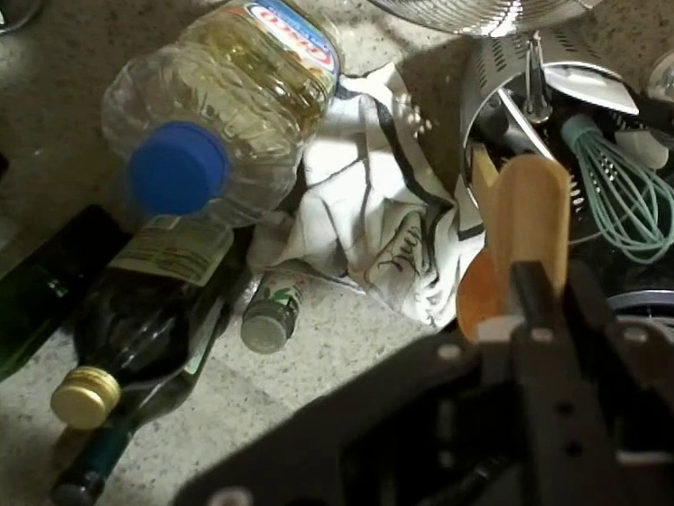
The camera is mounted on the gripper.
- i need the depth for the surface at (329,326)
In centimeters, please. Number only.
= 68.8
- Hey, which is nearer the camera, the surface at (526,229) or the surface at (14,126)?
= surface at (526,229)
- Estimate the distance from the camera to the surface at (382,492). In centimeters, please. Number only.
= 10.5
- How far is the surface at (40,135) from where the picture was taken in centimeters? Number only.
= 63.8
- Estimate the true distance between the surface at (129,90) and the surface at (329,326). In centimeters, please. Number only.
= 38.7
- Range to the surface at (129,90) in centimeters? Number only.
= 34.7
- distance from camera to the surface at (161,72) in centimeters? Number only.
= 34.1
